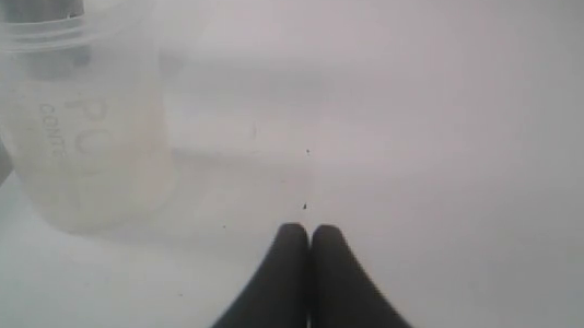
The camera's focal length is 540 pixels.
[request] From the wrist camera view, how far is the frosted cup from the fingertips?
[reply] approx. 7.4 in
